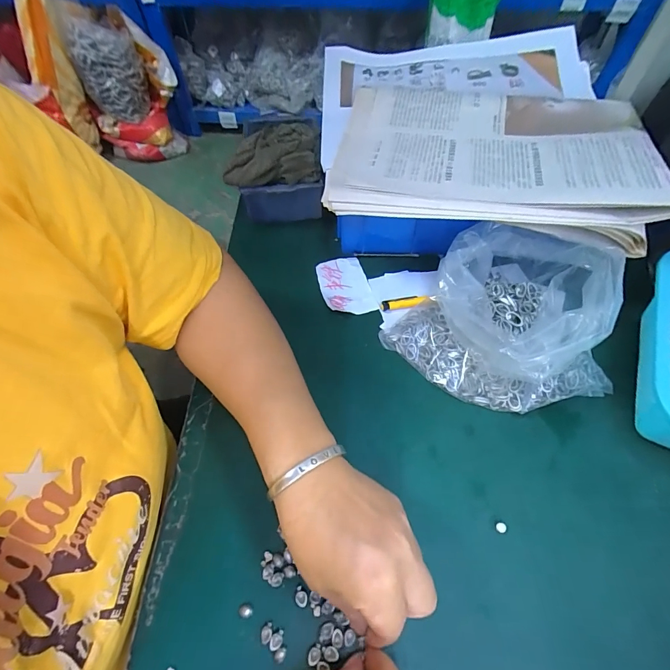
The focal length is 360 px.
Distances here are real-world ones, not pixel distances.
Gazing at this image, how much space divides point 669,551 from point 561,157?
0.326 meters

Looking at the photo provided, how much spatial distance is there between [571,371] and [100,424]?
358 mm

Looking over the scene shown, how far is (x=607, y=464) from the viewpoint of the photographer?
0.297 meters

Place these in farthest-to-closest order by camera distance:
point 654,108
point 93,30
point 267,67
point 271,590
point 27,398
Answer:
point 267,67, point 93,30, point 654,108, point 271,590, point 27,398

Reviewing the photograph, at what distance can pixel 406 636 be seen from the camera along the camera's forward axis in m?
0.245

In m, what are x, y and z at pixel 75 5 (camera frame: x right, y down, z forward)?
(-1.183, -1.503, 1.650)

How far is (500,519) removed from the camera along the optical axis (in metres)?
0.276

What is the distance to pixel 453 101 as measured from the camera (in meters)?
0.383

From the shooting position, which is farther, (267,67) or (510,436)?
(267,67)

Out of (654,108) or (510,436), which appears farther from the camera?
(654,108)

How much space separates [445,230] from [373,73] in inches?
8.83

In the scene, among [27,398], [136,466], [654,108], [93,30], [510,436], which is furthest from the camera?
[93,30]

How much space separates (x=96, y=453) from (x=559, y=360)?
30.8 cm

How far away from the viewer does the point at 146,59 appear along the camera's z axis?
1.884 metres

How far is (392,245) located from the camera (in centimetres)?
41.6

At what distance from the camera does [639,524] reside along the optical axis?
275 mm

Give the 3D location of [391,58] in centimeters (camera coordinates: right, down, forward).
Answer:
(6.9, -34.1, 44.6)

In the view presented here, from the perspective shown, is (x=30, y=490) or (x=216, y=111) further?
(x=216, y=111)

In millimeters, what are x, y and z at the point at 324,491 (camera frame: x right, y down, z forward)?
(-7, 94, 218)

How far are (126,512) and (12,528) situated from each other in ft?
0.188

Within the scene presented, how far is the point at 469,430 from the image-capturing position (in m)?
0.314

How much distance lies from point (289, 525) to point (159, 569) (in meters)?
0.125

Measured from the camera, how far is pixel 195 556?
0.265 m
